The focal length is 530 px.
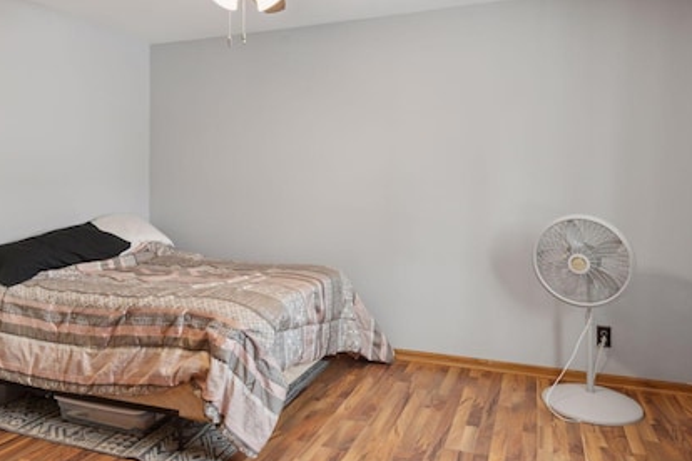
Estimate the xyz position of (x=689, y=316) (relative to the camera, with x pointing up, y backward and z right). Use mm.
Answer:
(-468, -3009, 1898)

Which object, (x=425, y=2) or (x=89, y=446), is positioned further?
(x=425, y=2)

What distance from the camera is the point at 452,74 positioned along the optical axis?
3386 mm

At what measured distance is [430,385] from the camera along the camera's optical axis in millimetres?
3179

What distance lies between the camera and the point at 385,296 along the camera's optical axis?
12.0ft

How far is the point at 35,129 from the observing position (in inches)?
131

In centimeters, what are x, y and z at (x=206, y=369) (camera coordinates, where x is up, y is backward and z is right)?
(-57, -223, -58)

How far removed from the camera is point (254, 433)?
225 centimetres

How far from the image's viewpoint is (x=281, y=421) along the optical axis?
2682mm

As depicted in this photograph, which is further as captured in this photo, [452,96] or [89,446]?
[452,96]

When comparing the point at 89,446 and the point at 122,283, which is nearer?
the point at 89,446

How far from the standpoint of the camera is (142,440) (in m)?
2.47

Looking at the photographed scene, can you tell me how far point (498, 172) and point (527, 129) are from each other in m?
0.31

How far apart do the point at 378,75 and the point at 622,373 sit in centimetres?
235

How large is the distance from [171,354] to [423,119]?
6.97 feet

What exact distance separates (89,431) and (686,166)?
133 inches

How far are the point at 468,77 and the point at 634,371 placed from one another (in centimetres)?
199

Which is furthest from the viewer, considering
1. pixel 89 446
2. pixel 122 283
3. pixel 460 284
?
pixel 460 284

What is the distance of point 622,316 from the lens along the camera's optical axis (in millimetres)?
3126

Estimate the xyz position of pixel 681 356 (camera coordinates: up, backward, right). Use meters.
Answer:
(-0.69, -3.04, 1.86)

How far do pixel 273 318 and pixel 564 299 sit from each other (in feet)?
4.94

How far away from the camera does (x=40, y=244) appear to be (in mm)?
3113

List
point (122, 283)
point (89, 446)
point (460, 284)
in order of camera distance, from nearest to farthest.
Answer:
point (89, 446) → point (122, 283) → point (460, 284)
